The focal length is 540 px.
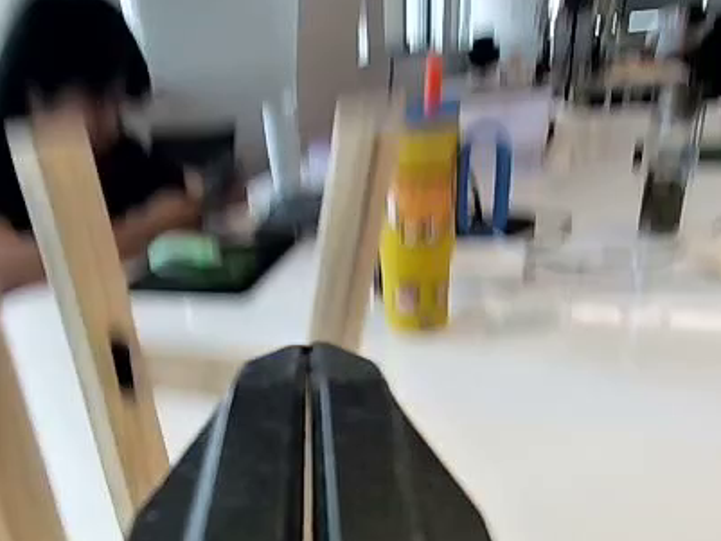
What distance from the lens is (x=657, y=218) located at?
82.0 centimetres

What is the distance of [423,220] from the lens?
0.553m

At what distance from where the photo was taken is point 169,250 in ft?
2.860

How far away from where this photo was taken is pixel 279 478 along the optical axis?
5.9cm

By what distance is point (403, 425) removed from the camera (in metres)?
0.069

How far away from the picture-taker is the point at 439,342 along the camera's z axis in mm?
563

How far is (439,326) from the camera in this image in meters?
0.597

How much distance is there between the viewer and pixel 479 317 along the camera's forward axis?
2.013ft
